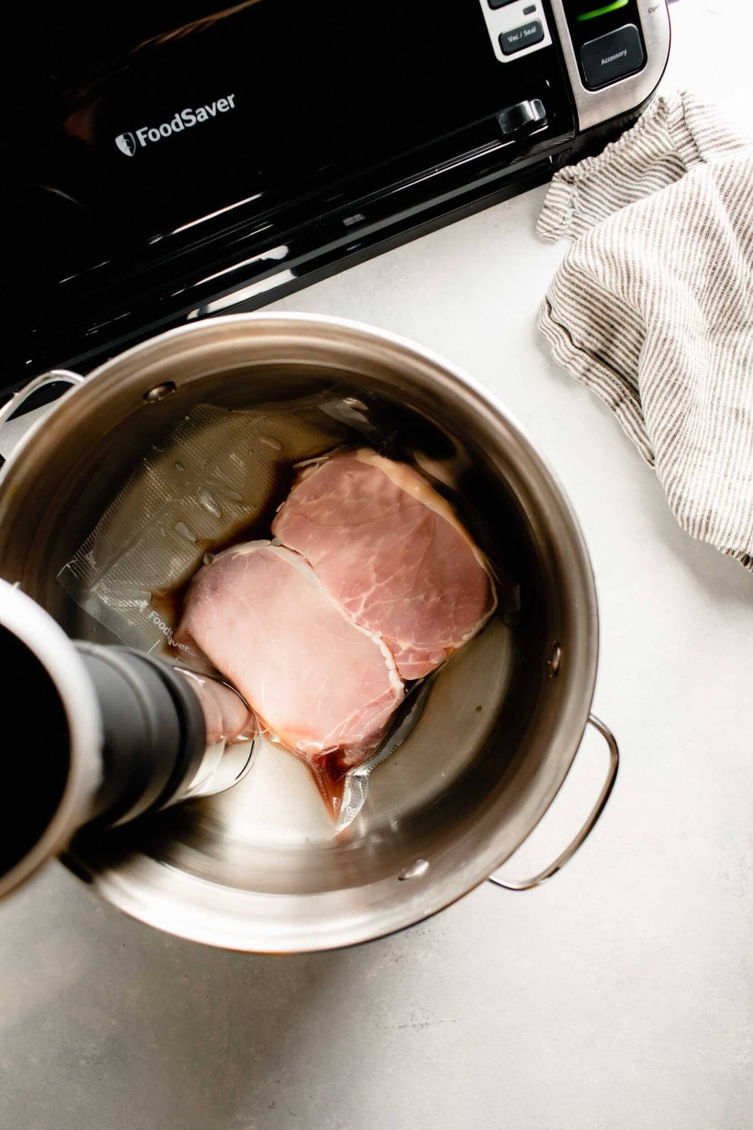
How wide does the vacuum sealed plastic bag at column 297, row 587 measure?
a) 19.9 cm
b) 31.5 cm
a
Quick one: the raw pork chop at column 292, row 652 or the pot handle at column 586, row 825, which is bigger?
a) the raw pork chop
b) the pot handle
a
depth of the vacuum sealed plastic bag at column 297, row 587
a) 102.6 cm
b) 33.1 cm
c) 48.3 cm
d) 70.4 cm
c
